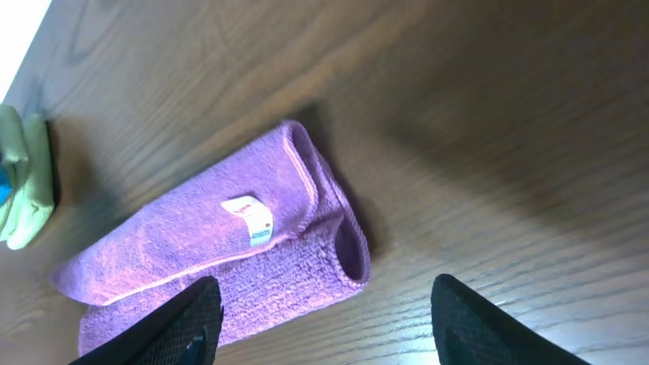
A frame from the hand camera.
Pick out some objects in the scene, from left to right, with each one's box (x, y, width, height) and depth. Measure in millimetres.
- green folded cloth: [0, 104, 54, 145]; 379 mm
- purple folded cloth: [52, 121, 318, 234]; 155 mm

